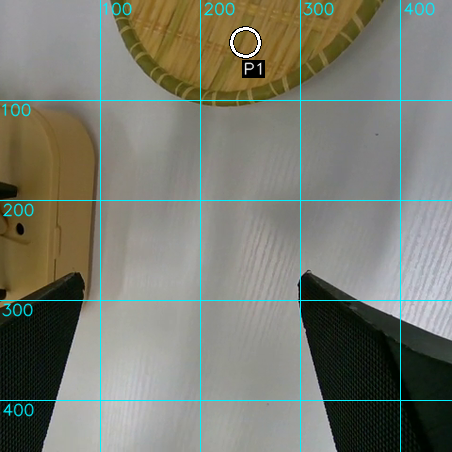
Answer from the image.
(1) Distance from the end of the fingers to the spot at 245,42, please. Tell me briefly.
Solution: From the fingertips, the distance to the spot at 245,42 comes to 15.1 cm.
